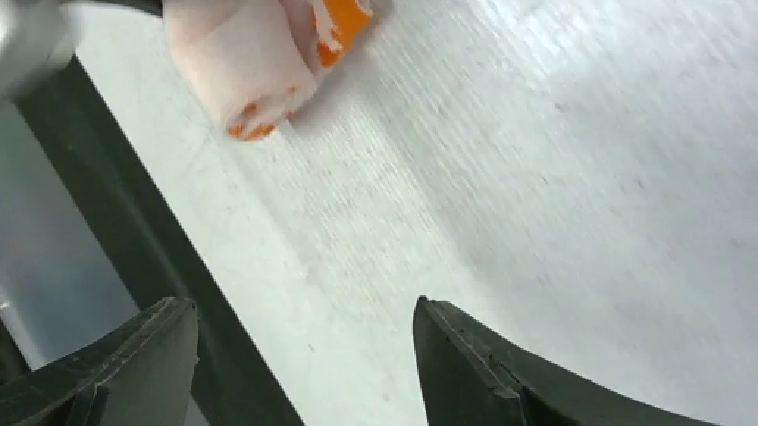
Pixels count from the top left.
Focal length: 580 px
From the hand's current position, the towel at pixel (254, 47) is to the left.
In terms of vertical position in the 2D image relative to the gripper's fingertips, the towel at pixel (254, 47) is further up.
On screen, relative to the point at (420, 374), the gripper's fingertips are higher.
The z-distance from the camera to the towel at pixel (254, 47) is 25.0 cm.
